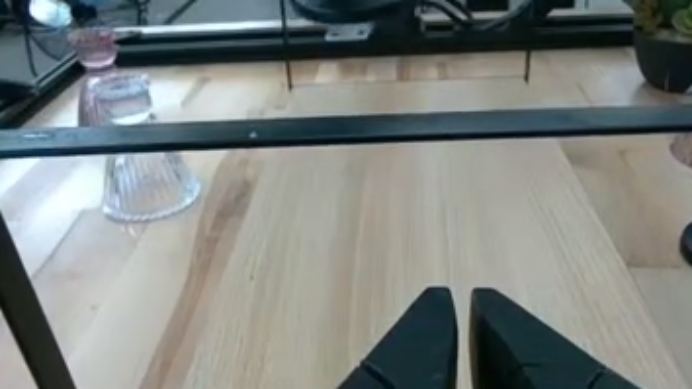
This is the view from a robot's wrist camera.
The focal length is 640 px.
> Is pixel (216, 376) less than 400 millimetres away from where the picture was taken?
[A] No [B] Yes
[B] Yes
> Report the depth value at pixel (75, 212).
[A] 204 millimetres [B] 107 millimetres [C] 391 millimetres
[C] 391 millimetres
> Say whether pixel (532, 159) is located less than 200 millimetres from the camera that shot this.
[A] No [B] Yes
[A] No
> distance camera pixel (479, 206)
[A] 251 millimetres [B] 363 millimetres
[B] 363 millimetres
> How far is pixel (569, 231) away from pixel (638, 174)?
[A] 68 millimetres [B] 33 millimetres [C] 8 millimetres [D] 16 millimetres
[A] 68 millimetres
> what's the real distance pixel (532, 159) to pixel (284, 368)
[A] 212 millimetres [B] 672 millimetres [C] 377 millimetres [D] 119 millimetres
[A] 212 millimetres
